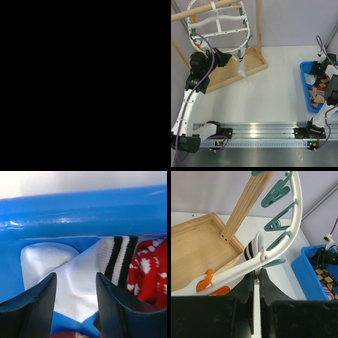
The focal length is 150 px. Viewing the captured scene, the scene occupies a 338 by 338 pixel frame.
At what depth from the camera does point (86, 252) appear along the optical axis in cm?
17.2

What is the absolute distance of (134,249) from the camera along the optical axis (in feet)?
0.54

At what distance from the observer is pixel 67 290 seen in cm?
18.7

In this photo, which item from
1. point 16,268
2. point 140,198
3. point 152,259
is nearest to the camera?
point 140,198

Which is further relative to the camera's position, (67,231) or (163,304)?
(163,304)

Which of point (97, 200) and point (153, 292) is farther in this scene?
point (153, 292)

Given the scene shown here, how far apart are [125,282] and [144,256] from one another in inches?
1.99

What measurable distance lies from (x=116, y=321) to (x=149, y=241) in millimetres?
95

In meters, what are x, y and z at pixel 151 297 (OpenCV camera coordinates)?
(0.066, 0.042, 0.146)

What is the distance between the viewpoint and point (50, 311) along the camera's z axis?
0.12m

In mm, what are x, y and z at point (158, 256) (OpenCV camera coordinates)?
(65, 2, 132)

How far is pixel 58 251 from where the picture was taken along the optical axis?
179mm

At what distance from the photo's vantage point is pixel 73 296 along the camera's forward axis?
191 mm

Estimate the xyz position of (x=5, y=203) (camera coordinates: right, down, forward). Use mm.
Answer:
(-37, -24, 68)

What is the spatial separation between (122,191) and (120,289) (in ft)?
0.20

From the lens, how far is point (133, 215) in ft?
0.20

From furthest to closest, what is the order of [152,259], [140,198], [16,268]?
[16,268] > [152,259] > [140,198]

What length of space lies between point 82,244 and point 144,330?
0.452ft

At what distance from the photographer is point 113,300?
3.18 inches

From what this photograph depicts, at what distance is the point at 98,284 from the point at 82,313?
8.1 cm

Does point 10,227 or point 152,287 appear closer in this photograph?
point 10,227

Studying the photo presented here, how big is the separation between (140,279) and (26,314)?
0.407ft

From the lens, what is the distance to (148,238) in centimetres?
14.5
